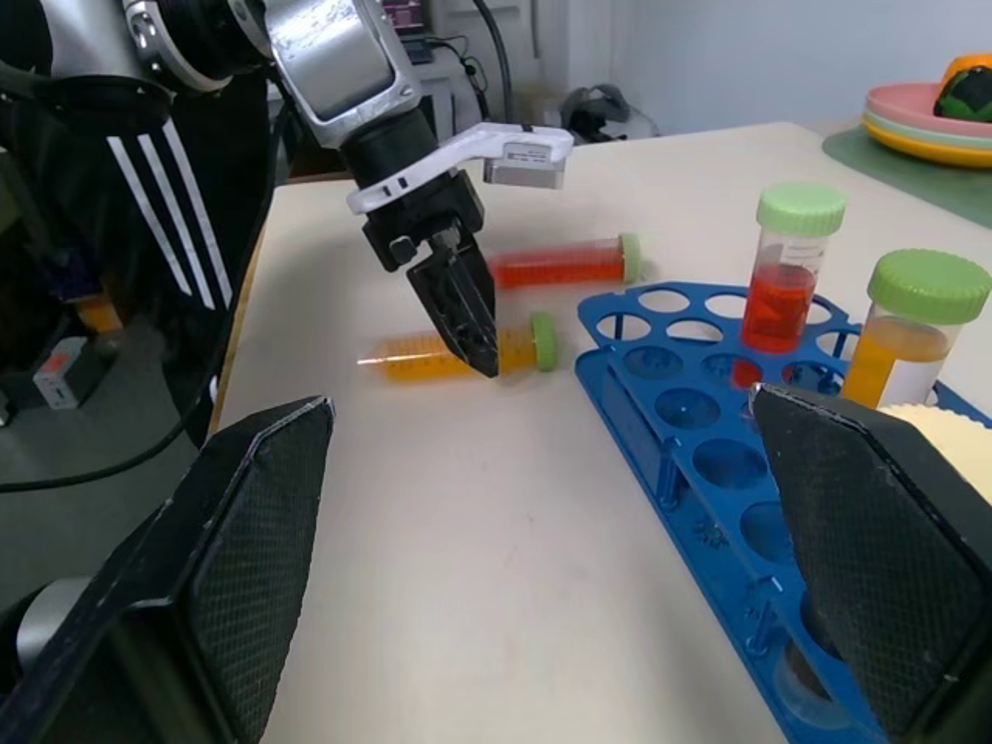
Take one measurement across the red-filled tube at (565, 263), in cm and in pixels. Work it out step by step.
Real size ≈ 2.6 cm
Endpoints: (563, 247), (569, 283)
Apparent size = sqrt((569 - 563)^2 + (283 - 247)^2) = 36 px
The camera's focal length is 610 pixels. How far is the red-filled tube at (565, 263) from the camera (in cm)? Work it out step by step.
Distance = focal length * real size / apparent size = 610 * 2.6 / 36 = 44.1 cm
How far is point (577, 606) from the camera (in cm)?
24.3
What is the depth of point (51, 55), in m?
0.30
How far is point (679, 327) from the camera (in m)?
0.36
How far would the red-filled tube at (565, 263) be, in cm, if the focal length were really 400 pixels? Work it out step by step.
Distance = focal length * real size / apparent size = 400 * 2.6 / 36 = 28.9 cm
